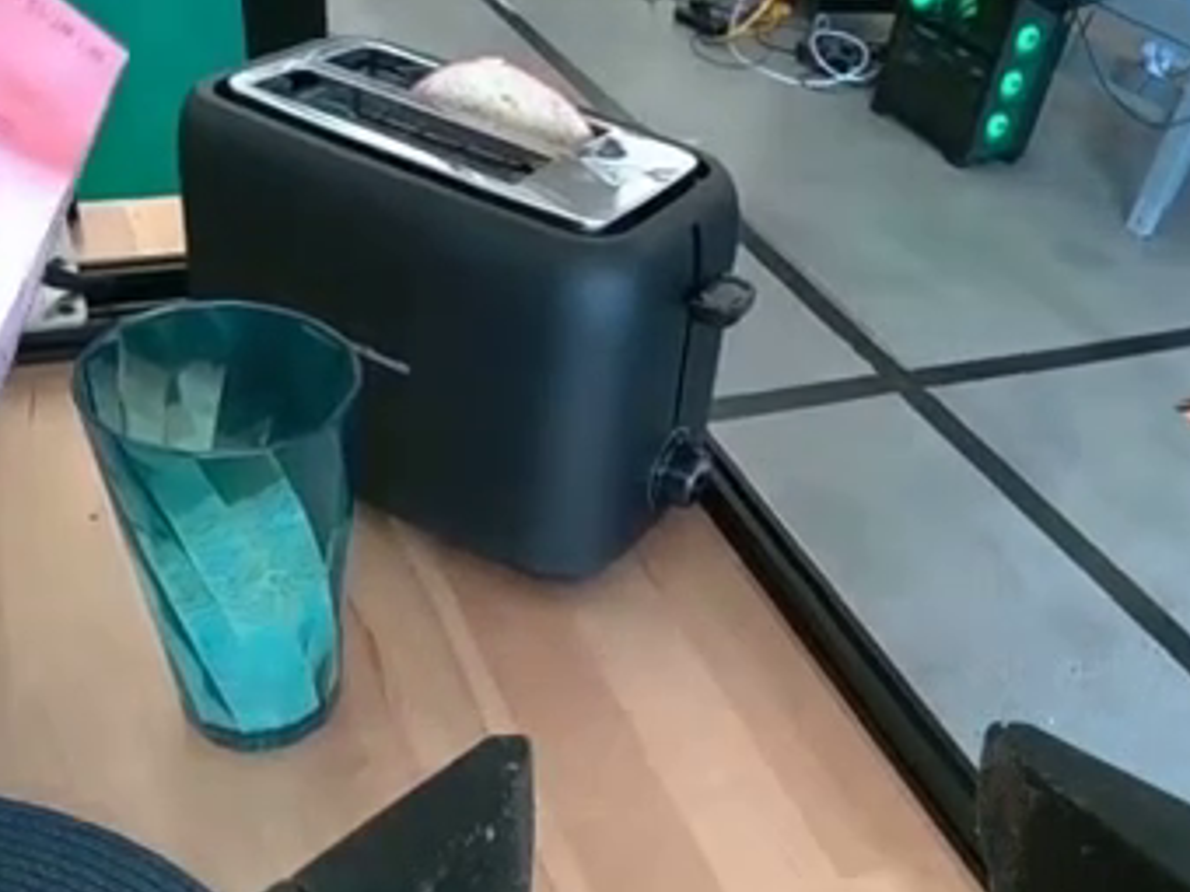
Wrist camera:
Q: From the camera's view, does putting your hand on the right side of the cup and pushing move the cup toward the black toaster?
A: no
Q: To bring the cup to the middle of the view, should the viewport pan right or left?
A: left
